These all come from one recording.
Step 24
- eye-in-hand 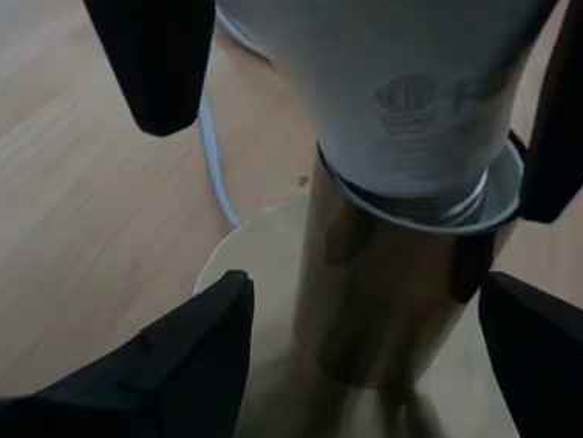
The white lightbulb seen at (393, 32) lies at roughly 4.8cm from the camera.
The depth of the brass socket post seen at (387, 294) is 9.6cm.
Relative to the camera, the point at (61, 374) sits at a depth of 13.8cm.
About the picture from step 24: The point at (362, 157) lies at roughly 7.1cm from the camera.
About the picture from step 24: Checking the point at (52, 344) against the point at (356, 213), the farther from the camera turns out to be the point at (52, 344).
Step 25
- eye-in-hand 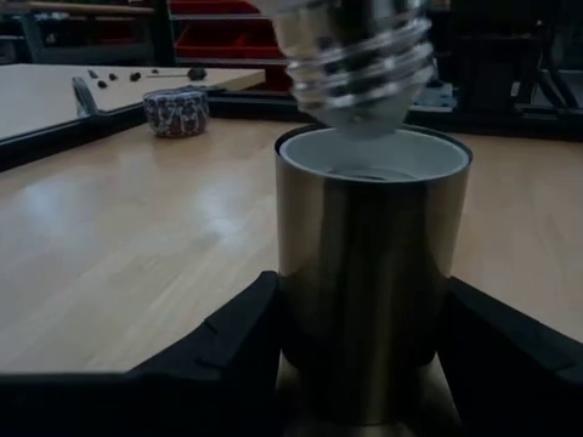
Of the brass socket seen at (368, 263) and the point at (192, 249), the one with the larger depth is the point at (192, 249).
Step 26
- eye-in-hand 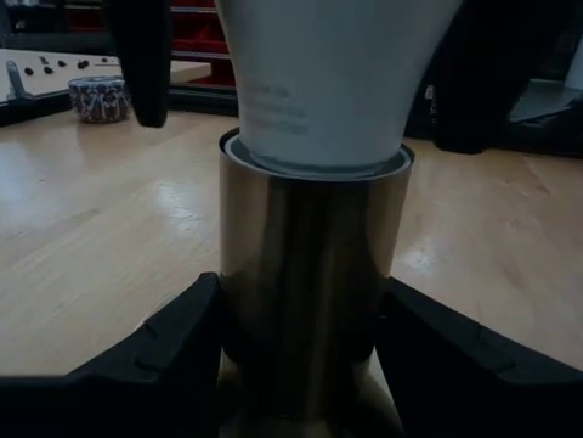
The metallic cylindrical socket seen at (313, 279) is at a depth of 8.0cm.
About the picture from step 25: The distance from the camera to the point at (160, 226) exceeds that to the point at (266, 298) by 13.6cm.
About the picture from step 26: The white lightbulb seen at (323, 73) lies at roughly 6.2cm from the camera.
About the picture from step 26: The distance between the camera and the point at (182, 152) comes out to 31.4cm.
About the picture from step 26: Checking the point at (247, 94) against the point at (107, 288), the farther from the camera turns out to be the point at (107, 288).
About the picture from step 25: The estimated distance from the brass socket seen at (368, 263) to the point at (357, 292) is 0.7cm.
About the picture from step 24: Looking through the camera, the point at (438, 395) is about 13.4cm away.
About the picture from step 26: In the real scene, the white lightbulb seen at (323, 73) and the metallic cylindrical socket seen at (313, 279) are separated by 3.9cm, point to point.
